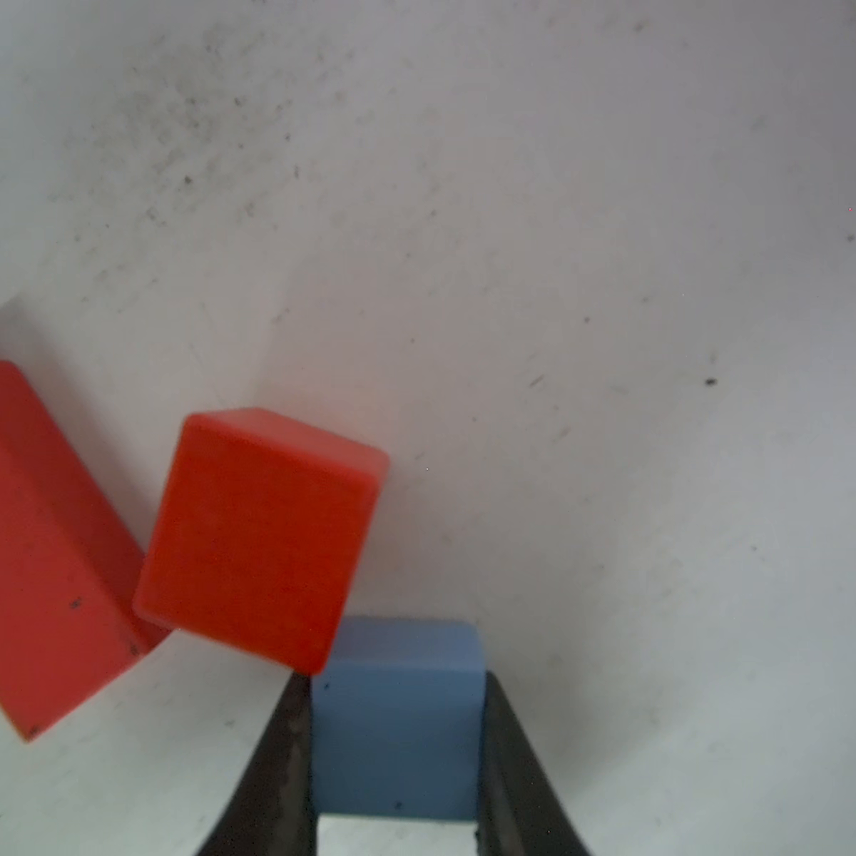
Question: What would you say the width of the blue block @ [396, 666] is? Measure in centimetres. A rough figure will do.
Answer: 3 centimetres

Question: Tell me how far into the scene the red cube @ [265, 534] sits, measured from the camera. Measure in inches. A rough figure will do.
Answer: The depth is 3 inches.

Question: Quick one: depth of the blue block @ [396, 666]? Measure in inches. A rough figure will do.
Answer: Its depth is about 3 inches.

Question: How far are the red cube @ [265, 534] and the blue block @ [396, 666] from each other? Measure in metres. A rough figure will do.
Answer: Approximately 0.03 metres.

